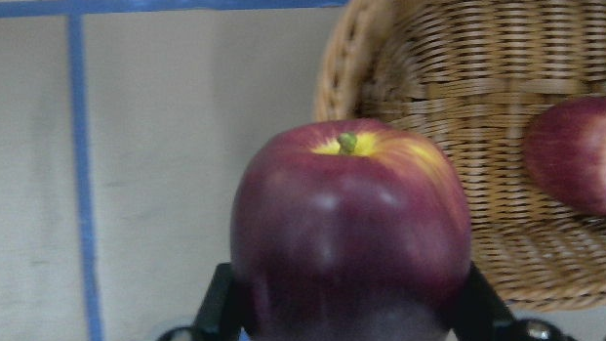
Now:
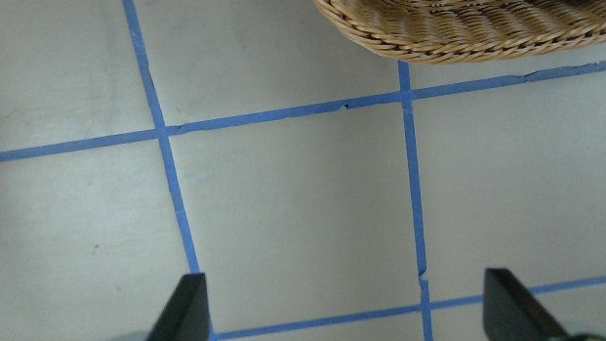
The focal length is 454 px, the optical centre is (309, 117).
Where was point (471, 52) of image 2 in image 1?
[527, 299]
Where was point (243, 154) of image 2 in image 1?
out of view
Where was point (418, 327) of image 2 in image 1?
out of view
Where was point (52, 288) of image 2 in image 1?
out of view
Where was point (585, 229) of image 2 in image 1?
out of view
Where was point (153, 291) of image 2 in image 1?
out of view
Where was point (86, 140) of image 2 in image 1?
out of view
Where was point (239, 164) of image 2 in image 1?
out of view
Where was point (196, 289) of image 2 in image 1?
on the gripper
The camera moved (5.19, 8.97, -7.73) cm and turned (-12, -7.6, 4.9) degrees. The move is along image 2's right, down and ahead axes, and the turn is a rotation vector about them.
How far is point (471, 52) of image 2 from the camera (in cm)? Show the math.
Same point in image 1: (527, 299)
Lens distortion: small
Without the rotation = (527, 299) rotated by (12, 7.6, -4.9) degrees = (603, 184)
Parallax in x = 603 - 471 = 132 px
Pixels from centre = 603 - 309 = 294 px
Depth = (focal length × move right - pixels from centre × move ahead) / parallax = (454 × 5.19 - 294 × (-7.73)) / 132 = (2356.26 - (-2272.62)) / 132 = 4628.88 / 132 = 35.1 cm
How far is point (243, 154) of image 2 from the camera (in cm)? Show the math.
Same point in image 1: out of view, so can't triangulate
Depth ≈ 44.4 cm
